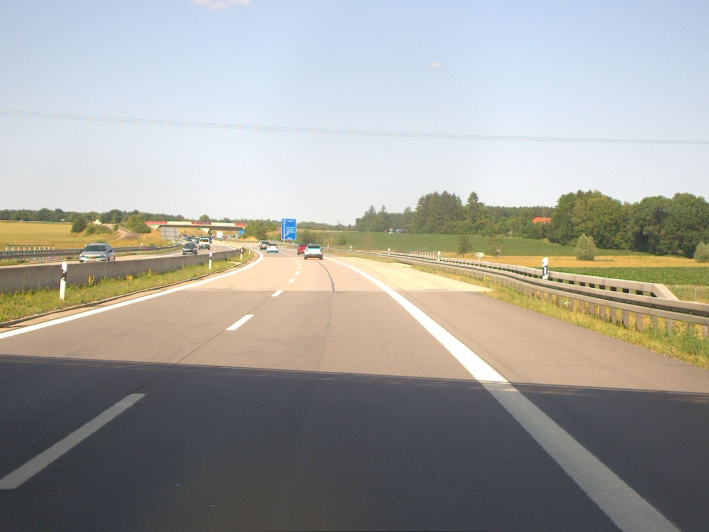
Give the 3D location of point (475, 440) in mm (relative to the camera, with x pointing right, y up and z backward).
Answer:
(962, -1372, -12043)

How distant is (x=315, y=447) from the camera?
38.0ft

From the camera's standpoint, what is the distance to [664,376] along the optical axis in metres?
18.0

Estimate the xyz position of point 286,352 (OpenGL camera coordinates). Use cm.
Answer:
(-96, -122, -2156)

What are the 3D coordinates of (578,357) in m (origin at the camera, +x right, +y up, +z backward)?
(3.07, -1.25, -20.76)

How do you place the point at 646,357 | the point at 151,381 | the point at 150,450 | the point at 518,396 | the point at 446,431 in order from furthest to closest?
1. the point at 646,357
2. the point at 151,381
3. the point at 518,396
4. the point at 446,431
5. the point at 150,450

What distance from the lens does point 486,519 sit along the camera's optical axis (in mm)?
8548

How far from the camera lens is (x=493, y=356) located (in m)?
21.0

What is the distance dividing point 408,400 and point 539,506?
240 inches

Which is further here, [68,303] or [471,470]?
[68,303]

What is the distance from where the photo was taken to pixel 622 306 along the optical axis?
2884cm

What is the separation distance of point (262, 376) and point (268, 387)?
4.46ft

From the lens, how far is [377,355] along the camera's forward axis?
2120 cm

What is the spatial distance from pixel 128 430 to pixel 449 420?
281 centimetres

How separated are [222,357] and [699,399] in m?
7.33

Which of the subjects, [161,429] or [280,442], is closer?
[280,442]

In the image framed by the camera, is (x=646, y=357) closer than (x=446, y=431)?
No

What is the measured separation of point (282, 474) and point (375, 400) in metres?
4.86

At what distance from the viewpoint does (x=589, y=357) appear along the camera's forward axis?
20.7 metres

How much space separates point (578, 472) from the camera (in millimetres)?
10260

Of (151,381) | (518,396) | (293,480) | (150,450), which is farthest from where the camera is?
(151,381)

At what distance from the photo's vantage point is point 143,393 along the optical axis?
1535 cm

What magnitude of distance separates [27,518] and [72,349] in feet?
44.4
